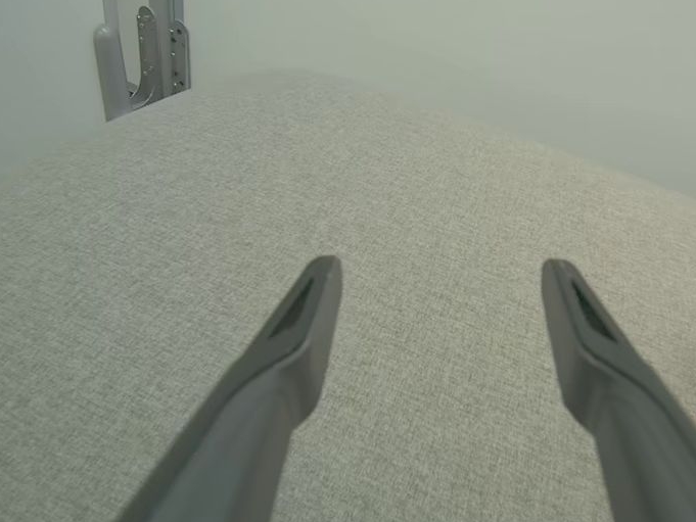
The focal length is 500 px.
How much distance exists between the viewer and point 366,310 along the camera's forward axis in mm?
249

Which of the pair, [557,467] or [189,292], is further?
[189,292]

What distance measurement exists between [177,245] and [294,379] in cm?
20.8

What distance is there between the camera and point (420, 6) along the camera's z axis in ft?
2.34

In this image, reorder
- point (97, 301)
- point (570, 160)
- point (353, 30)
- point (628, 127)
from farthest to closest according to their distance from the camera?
point (353, 30) → point (628, 127) → point (570, 160) → point (97, 301)

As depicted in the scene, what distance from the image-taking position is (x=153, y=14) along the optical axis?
2.929ft

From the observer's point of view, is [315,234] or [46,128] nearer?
[315,234]

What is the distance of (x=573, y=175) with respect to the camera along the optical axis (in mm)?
399

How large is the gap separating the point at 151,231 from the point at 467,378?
181 millimetres

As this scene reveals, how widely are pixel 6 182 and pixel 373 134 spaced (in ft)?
0.79

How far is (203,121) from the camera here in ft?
1.27

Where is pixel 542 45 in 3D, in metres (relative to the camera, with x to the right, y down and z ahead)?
(0.275, -0.308, 0.666)

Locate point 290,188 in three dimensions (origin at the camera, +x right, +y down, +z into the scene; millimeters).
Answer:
(-35, -46, 321)

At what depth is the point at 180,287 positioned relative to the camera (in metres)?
0.25

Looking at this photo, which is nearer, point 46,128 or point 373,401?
point 373,401

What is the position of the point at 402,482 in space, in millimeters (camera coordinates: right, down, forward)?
(21, 85, 192)

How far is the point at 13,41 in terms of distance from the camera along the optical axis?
69.9 centimetres

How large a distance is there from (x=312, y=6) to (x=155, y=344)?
710 mm

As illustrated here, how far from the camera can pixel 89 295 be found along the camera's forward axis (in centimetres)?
24.4

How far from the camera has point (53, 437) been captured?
198mm

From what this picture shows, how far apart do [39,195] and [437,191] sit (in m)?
0.24

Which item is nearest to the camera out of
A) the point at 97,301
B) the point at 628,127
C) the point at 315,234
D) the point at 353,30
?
the point at 97,301

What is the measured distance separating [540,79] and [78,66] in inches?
27.14
